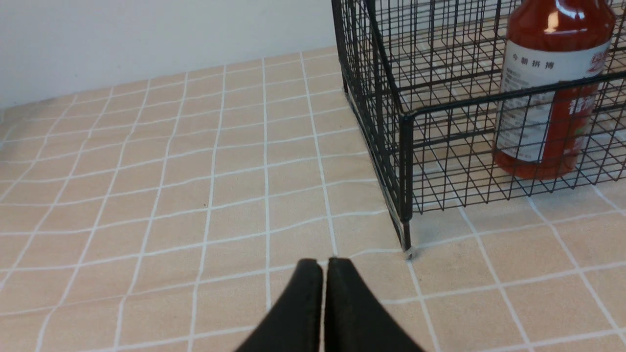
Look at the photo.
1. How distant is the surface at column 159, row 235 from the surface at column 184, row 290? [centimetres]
I get 6.5 centimetres.
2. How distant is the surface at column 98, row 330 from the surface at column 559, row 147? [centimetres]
I get 30.9 centimetres.
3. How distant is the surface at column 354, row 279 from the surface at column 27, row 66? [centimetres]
I get 60.4 centimetres.
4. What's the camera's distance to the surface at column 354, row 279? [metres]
The depth is 0.101 metres.
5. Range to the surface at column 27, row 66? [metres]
It's 0.551 metres away.
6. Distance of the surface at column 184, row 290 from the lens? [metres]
Somewhere near 0.293 metres.
